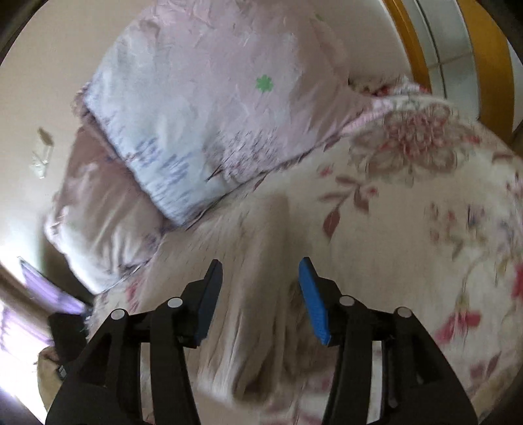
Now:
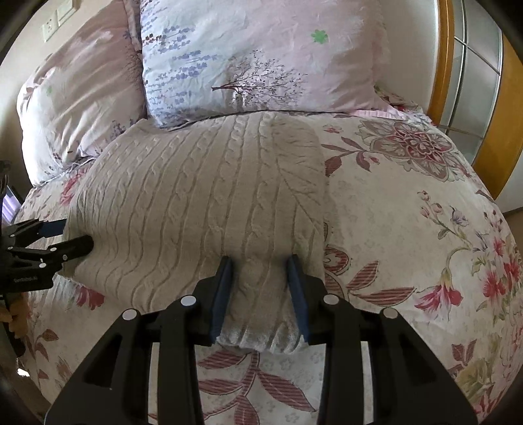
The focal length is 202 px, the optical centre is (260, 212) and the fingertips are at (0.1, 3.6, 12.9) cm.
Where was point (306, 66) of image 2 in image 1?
[271, 120]
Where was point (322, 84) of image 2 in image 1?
[295, 128]
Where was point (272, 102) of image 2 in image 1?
[261, 167]
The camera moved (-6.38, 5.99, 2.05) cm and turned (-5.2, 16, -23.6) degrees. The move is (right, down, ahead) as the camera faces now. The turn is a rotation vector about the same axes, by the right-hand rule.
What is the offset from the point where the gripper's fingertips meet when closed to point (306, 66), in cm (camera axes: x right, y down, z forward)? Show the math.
In image 1: (271, 120)
Lens distortion: too large to triangulate
Depth: about 22.0 cm
Right of the camera: about 6.4 cm
Down from the camera: about -20.4 cm
From the fingertips = (right, down, depth) - fingertips = (6.4, -20.4, 22.0) - (0.1, 3.6, 12.9) = (6.3, -24.0, 9.1) cm
Between the fingers? no
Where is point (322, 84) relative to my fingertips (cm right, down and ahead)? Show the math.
In image 1: (295, 128)
Lens distortion: too large to triangulate
Depth: about 23.9 cm
Right of the camera: about 9.0 cm
Down from the camera: about -18.7 cm
From the fingertips = (right, down, depth) - fingertips = (9.0, -18.7, 23.9) - (0.1, 3.6, 12.9) = (8.9, -22.3, 11.0) cm
Between the fingers? no
